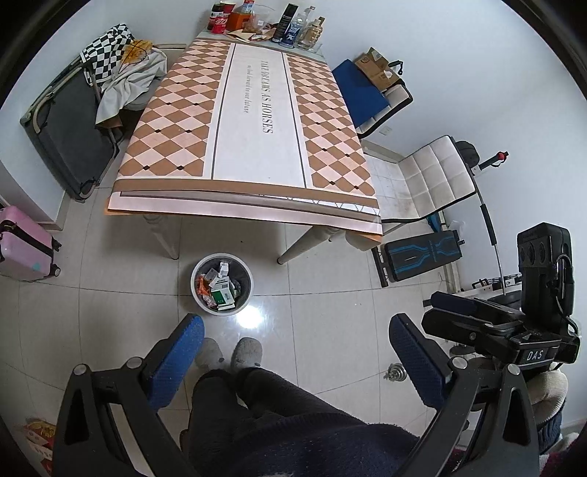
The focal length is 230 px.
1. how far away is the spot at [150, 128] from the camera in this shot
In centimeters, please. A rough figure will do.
Close to 40 centimeters.
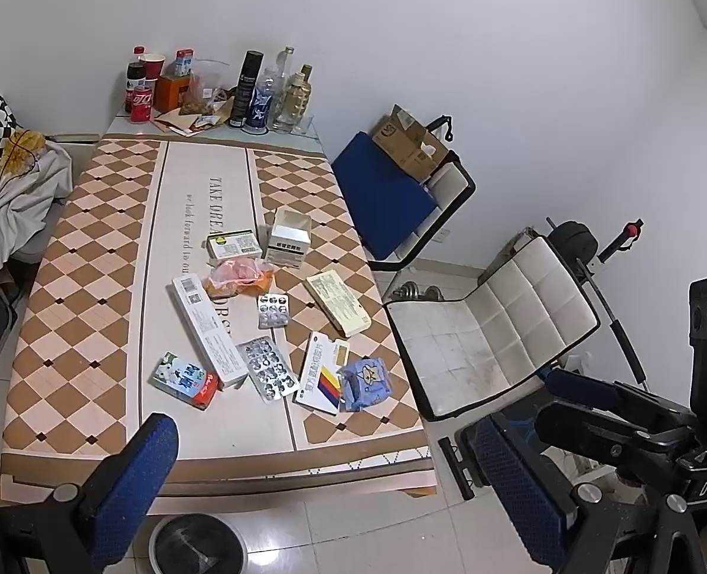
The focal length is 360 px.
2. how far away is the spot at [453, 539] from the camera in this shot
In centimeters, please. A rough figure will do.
Close to 113 centimeters.
